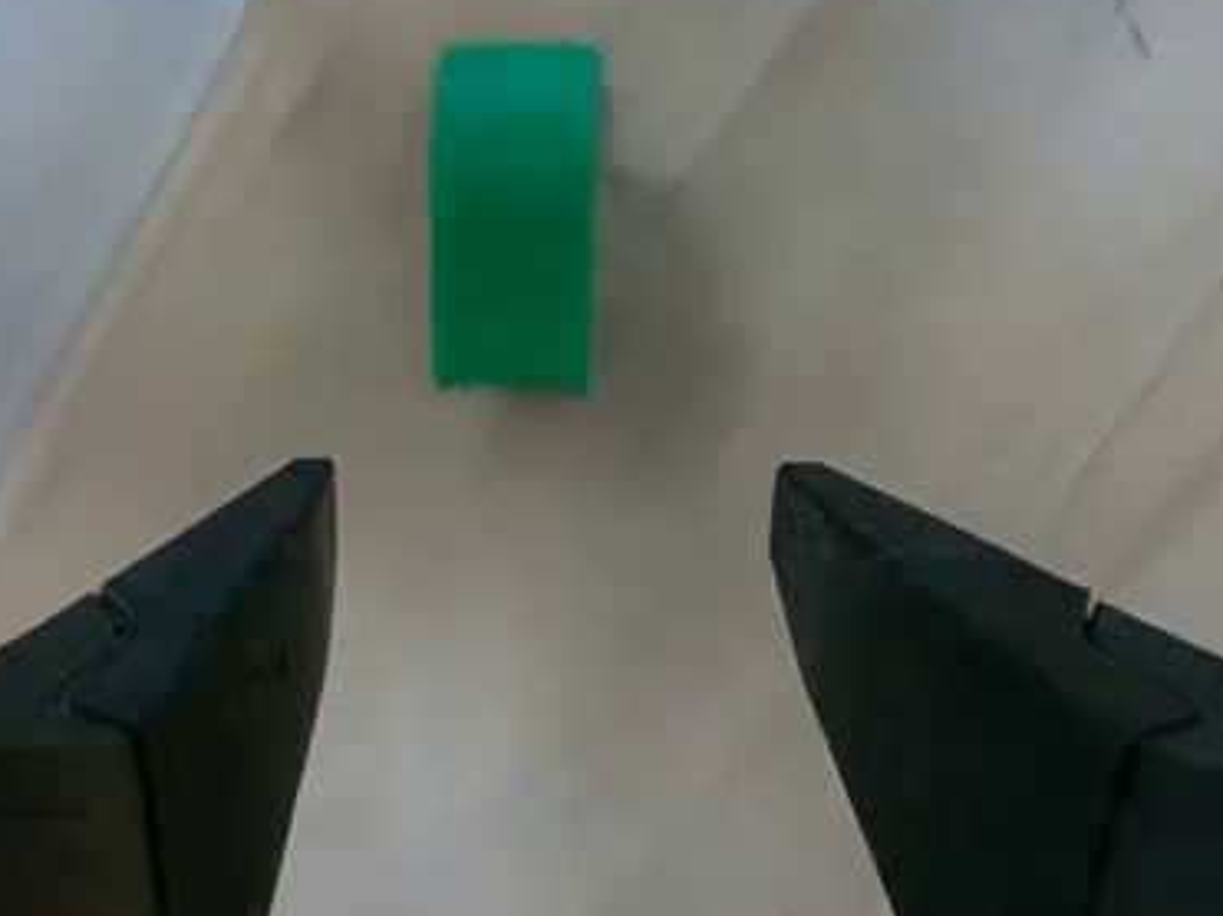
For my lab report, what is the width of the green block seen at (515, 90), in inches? I'd say 0.7 inches.
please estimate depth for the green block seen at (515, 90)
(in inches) I'd say 4.3 inches.
